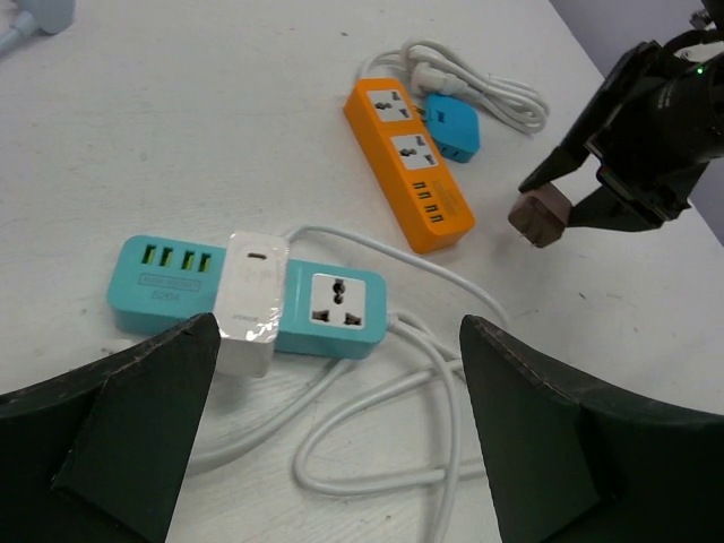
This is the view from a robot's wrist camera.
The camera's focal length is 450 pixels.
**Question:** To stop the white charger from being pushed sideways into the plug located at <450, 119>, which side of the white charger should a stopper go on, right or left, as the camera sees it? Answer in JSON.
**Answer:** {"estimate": "right"}

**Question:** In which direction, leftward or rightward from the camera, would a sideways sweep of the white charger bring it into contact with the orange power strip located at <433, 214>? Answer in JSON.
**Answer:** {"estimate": "rightward"}

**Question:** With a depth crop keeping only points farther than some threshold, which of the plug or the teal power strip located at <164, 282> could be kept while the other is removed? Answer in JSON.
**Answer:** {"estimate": "the plug"}

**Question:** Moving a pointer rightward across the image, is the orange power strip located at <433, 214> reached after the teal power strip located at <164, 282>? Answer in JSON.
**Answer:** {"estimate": "yes"}

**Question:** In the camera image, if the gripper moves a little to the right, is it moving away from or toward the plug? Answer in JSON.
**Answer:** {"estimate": "toward"}

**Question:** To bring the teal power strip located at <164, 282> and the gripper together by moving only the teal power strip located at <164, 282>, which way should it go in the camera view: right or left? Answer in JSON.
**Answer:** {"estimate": "right"}

